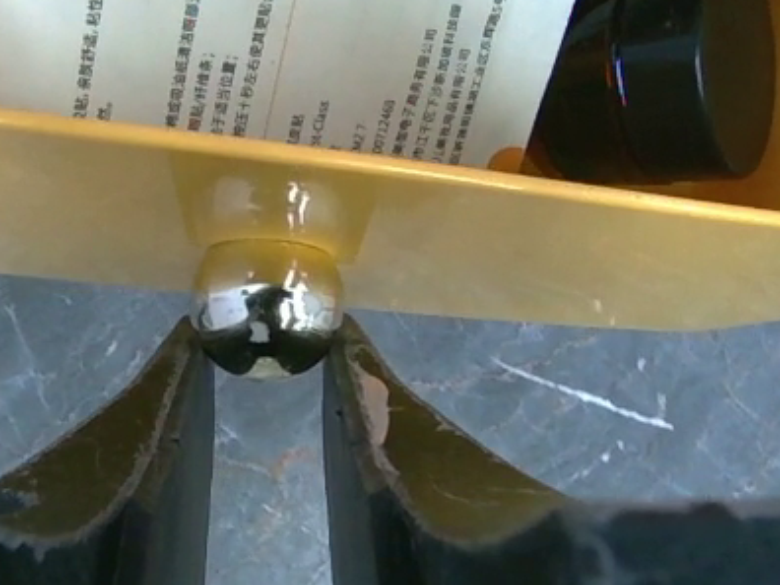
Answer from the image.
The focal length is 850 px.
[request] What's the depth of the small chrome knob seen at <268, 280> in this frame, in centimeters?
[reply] 12.5 cm
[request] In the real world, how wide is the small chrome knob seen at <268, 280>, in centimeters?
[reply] 2.3 cm
